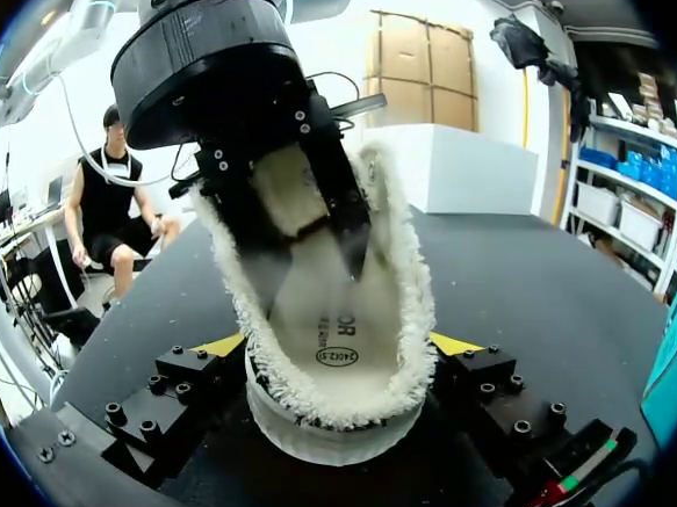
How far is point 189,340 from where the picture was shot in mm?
123

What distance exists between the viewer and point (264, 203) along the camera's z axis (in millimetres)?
135

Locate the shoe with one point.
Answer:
[348, 433]

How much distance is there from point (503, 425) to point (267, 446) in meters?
0.086

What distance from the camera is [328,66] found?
1.215 meters

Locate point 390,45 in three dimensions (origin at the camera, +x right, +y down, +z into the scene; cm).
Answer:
(32.6, -127.6, 108.1)

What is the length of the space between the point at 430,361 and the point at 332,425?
0.115ft

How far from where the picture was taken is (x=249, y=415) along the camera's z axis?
0.284 ft

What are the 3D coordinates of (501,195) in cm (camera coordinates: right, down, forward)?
(30.8, -10.8, 38.1)

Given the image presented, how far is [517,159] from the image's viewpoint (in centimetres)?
35.3

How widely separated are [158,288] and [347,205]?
0.566ft

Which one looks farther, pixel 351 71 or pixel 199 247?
pixel 351 71

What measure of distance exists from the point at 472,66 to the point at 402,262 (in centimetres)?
193.0

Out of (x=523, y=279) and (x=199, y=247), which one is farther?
(x=199, y=247)

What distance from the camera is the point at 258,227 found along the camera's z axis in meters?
0.137

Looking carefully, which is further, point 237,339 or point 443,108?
point 443,108

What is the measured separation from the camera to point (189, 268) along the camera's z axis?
20.1cm

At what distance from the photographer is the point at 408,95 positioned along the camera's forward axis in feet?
4.016
